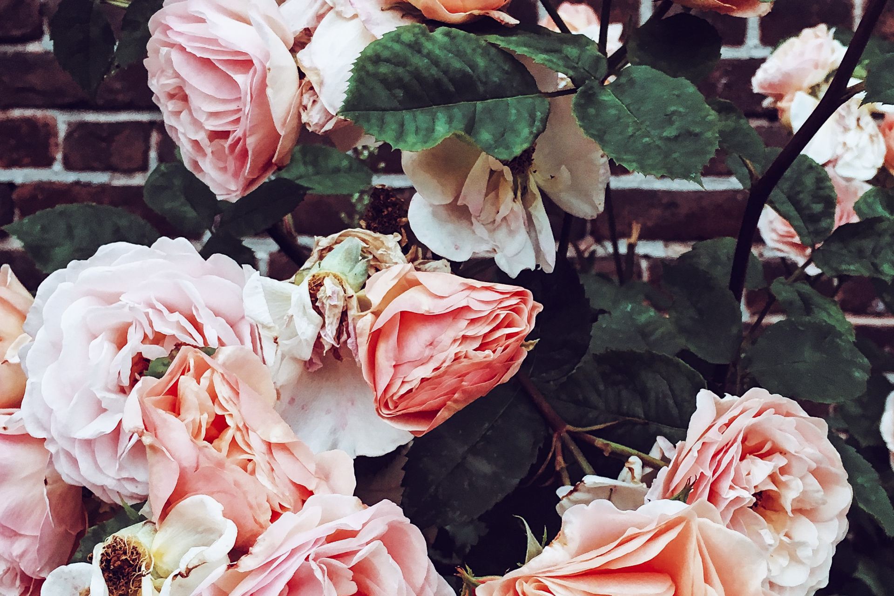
(1) What gripper opening do I need for the green rose leaf at [444, 93]? (Unit: m)
Solution: 0.040
(2) how wide the pale pink rose at [120, 348] is? (Unit: m)
Solution: 0.090
(3) Looking at this picture, how long is the green rose leaf at [444, 93]? (Unit: m)
Solution: 0.068
